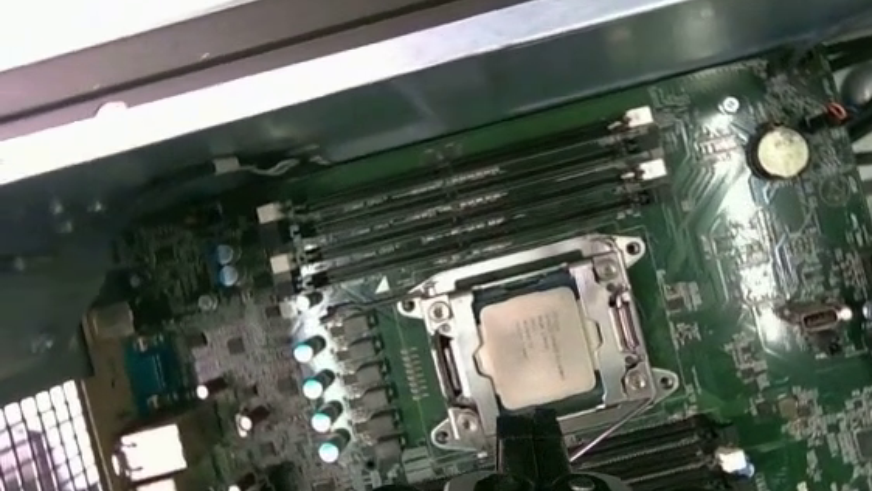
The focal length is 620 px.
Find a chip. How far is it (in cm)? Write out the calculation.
Location: (536, 358)
Opposite edges: (478, 363), (587, 336)
Size in the image = sqrt((587 - 478)^2 + (363 - 336)^2) = 112 px
Actual size: about 4.5 cm
Distance = focal length * actual size / size in the image = 620 * 4.5 / 112 = 24.9 cm
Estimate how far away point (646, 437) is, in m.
0.245
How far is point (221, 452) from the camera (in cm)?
25.4
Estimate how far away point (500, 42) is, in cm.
10.2
